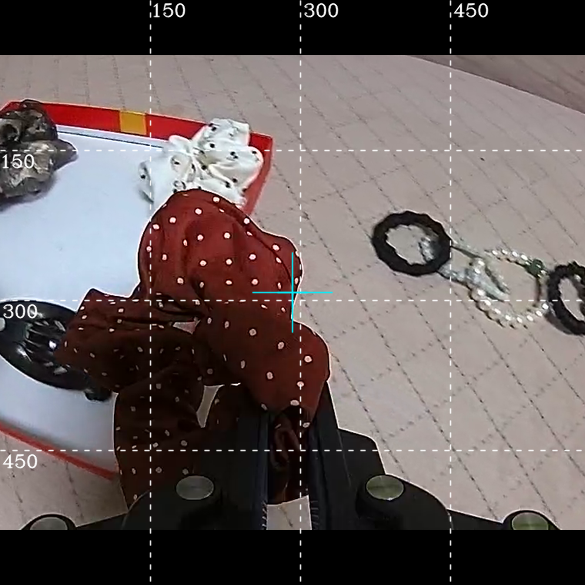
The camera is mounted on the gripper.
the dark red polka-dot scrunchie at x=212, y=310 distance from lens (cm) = 12.0
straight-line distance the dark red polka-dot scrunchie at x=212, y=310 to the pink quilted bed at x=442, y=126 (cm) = 38.1
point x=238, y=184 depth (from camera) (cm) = 31.5
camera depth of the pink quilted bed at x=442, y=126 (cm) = 42.1
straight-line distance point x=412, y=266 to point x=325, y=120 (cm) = 17.9
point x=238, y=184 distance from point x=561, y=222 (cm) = 27.5
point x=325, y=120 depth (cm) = 41.5
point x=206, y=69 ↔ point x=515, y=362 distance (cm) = 41.2
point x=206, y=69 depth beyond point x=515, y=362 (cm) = 17.5
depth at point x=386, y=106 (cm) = 43.6
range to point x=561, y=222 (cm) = 35.9
